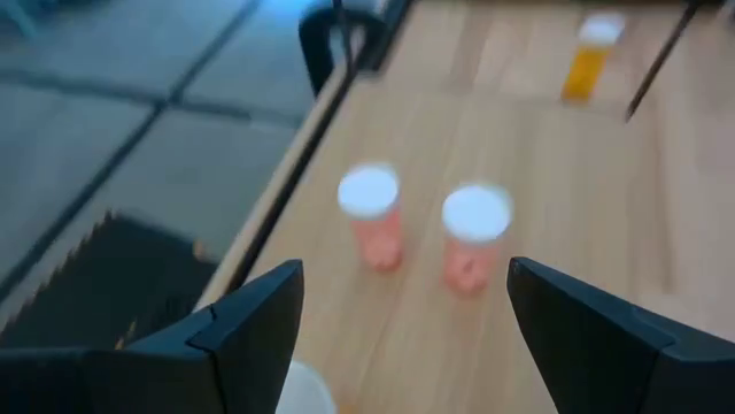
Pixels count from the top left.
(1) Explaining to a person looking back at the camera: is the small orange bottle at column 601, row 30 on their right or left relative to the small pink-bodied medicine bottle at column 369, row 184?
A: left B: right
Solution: A
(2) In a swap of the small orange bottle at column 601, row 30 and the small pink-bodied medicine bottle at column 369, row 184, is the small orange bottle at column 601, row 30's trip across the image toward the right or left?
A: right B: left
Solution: B
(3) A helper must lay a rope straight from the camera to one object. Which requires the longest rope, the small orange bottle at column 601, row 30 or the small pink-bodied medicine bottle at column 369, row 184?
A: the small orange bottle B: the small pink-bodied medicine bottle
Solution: A
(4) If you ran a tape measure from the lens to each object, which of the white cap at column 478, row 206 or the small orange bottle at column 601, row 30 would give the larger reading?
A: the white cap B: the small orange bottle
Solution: B
